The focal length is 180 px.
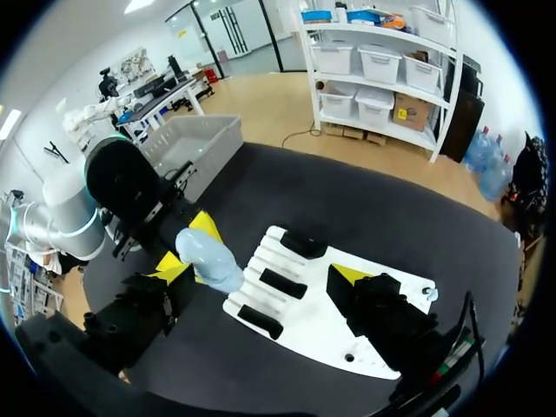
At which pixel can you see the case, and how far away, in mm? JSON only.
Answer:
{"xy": [208, 257], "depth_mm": 112}

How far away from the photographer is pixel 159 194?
0.539 ft

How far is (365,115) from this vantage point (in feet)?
3.970

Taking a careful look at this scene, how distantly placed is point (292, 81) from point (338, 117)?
5.459 feet

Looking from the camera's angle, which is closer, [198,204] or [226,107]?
[198,204]

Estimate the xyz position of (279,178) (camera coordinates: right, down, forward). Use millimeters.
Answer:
(24, -49, 366)

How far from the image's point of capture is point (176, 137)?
0.583 meters

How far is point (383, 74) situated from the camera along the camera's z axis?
2.669 feet

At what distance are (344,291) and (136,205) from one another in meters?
0.196

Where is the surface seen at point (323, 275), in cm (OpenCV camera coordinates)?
(7.9, 10.2, 23.5)

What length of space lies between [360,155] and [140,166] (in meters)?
1.511

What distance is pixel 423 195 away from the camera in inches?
10.12

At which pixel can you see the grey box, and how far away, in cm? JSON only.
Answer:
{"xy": [191, 143], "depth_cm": 55.1}

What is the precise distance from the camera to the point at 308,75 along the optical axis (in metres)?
1.170

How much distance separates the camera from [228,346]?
207 millimetres

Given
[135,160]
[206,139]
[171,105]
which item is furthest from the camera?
[171,105]

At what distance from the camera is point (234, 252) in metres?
0.299

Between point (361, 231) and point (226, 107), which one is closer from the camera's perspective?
point (361, 231)

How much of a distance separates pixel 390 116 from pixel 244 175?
1583mm
